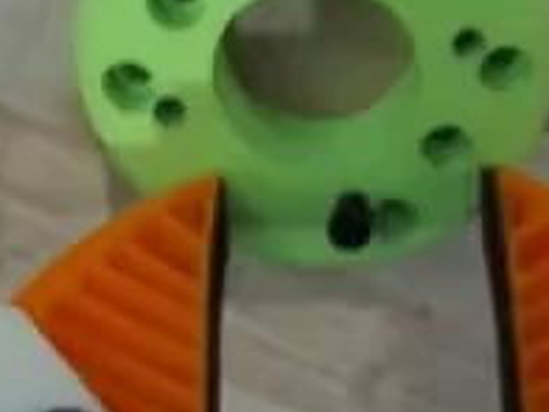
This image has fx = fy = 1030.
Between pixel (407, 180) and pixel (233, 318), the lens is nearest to pixel (407, 180).
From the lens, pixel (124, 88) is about 8 inches away.
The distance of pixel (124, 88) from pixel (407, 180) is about 2 inches.
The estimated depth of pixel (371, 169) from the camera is 8 inches.
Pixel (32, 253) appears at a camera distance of 9 inches.
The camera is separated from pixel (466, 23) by 7 inches.
